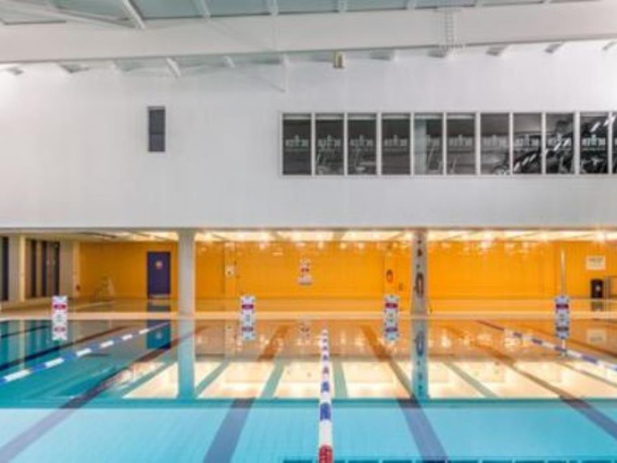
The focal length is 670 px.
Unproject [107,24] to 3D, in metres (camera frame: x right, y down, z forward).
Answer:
(-3.26, -3.34, 10.97)

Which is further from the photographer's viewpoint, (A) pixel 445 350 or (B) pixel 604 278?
(B) pixel 604 278

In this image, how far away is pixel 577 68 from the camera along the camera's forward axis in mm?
16237

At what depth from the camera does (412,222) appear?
646 inches

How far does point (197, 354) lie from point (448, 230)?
8959mm

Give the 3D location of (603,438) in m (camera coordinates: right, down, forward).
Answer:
(2.42, 1.69, 5.46)

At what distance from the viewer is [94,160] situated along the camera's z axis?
54.7 feet

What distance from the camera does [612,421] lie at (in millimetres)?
6035

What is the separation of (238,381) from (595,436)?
415 centimetres

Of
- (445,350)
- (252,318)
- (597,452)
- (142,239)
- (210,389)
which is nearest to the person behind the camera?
(597,452)

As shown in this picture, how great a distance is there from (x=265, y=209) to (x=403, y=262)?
9.86 meters

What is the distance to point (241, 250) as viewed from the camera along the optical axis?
82.8 feet

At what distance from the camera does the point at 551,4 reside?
10.5 m

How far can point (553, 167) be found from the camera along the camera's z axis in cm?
1633

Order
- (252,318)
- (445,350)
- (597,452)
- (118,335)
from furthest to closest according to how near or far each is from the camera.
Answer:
(252,318), (118,335), (445,350), (597,452)

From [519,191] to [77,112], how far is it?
1103 cm

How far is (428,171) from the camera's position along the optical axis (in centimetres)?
1642

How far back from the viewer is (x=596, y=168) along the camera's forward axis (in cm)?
1627

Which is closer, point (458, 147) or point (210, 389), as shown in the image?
point (210, 389)

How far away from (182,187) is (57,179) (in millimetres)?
3111

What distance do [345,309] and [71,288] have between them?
12202mm

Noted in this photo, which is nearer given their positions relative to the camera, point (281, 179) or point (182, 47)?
point (182, 47)

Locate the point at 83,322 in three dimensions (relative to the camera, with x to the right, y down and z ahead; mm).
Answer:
(-5248, 2127, 15805)
